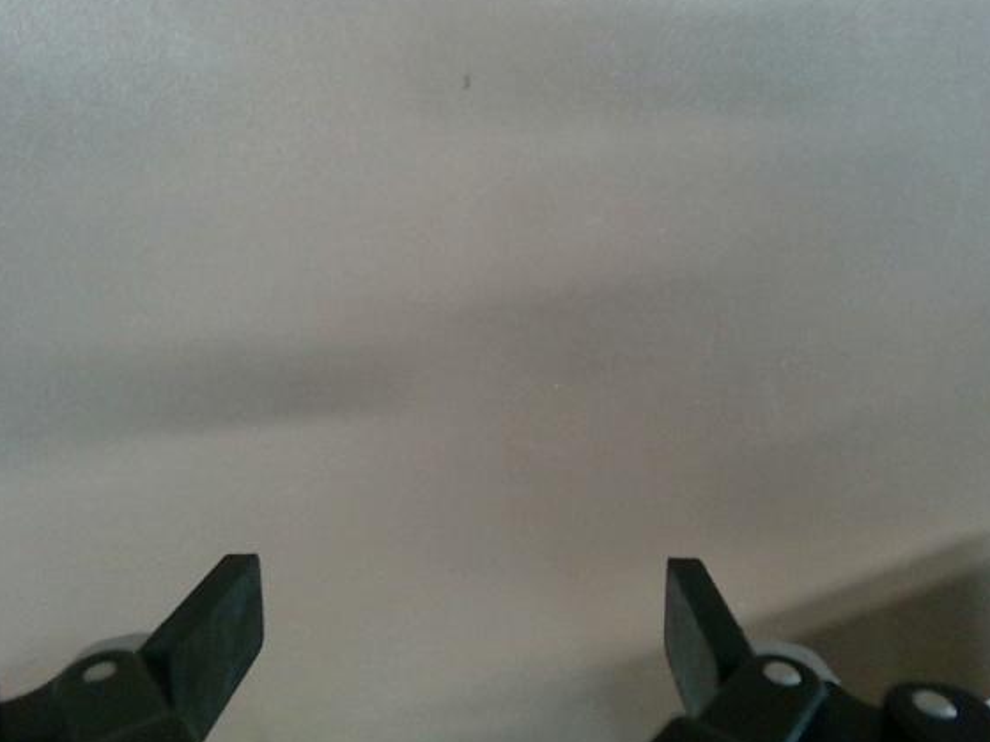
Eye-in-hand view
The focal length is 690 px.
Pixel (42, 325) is 0.000 metres above the table.
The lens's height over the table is 0.247 metres.
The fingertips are 0.121 metres off the table.
